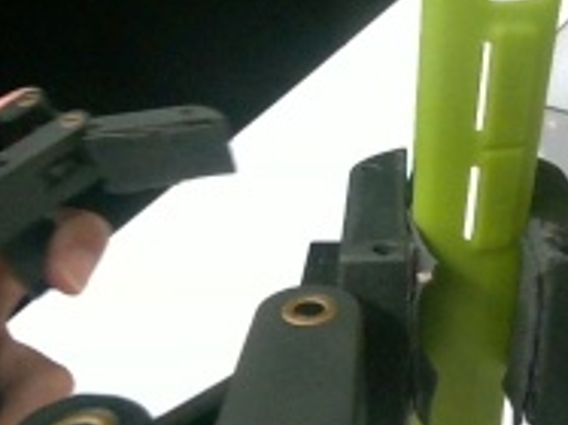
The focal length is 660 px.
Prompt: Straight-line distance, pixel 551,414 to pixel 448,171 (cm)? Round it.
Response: 3 cm

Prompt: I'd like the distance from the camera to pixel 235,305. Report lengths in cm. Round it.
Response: 39 cm

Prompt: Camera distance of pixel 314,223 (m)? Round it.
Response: 0.41 m

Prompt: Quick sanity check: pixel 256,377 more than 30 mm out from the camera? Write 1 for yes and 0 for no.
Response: 1

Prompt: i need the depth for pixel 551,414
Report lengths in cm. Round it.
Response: 8 cm

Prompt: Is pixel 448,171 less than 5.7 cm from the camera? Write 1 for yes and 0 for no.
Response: 0

